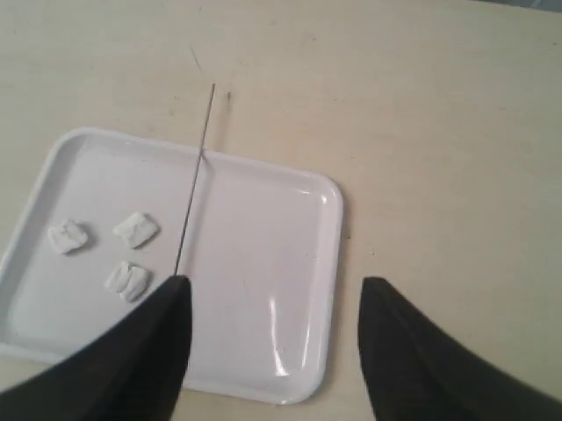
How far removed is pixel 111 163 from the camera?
0.398 meters

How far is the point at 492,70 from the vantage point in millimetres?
507

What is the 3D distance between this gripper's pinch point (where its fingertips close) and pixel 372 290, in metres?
0.028

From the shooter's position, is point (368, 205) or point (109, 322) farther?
point (368, 205)

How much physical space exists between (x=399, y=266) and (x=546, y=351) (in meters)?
0.142

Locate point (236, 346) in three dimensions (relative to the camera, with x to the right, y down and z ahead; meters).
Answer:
(-0.034, 0.123, 0.346)

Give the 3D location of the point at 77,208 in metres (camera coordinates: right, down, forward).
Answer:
(-0.175, 0.013, 0.377)

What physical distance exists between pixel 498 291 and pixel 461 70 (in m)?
0.254

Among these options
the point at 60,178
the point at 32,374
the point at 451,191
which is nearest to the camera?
the point at 32,374

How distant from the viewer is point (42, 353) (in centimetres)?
32.4

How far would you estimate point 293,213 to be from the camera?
40.0 centimetres

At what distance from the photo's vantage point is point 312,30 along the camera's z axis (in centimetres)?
49.9

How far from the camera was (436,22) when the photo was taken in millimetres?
529

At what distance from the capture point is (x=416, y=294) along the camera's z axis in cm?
38.5

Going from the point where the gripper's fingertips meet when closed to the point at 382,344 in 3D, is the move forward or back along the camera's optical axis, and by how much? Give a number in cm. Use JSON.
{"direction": "back", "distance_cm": 2.2}

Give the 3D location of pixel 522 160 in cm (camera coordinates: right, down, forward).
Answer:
(25.5, -3.4, 45.9)

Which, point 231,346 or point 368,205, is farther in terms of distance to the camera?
point 368,205

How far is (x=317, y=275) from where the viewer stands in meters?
0.377

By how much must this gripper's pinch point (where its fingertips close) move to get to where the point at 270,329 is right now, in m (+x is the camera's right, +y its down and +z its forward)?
(-0.007, 0.080, 0.235)

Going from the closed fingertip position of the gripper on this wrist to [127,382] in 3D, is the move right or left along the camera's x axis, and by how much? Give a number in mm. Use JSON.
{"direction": "left", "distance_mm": 24}

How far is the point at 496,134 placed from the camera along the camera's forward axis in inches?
18.50

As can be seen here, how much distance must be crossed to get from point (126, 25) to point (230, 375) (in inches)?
14.54

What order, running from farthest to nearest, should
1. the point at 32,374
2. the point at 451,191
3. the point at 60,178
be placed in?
the point at 451,191 → the point at 60,178 → the point at 32,374

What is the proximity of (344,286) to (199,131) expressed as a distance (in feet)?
0.664

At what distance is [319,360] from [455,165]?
0.797 feet

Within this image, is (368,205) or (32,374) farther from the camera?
(368,205)

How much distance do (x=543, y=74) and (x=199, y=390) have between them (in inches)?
19.97
